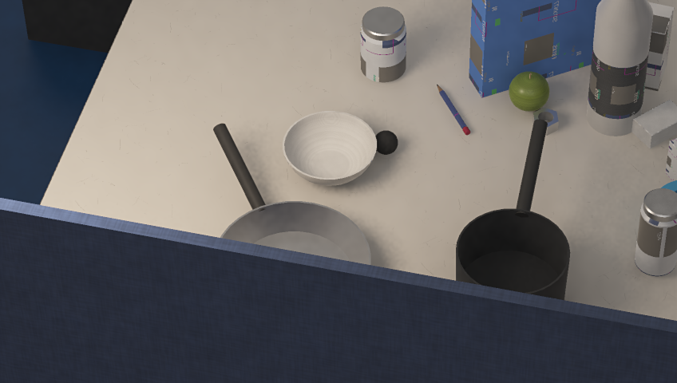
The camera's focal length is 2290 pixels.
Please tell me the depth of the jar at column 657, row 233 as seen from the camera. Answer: About 3.41m from the camera.
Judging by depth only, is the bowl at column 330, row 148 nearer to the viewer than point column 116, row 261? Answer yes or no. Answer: no
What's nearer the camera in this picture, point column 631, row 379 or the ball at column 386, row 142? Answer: I'd say point column 631, row 379.
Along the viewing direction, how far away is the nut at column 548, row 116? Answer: About 3.70m.
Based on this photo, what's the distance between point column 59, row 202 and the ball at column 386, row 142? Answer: About 0.53m.
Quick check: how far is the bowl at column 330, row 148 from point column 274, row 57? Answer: roughly 0.23m
